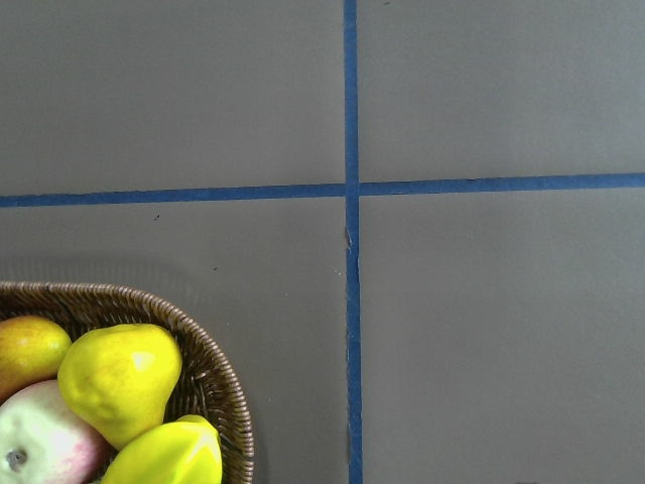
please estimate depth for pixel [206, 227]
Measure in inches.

14.7 inches

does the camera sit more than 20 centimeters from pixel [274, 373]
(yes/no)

Yes

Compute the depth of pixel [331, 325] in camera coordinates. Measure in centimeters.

35.6 centimeters

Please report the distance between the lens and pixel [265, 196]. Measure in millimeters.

368 millimeters

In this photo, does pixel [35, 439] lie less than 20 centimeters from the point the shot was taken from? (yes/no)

No

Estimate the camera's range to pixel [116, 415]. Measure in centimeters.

29.5 centimeters

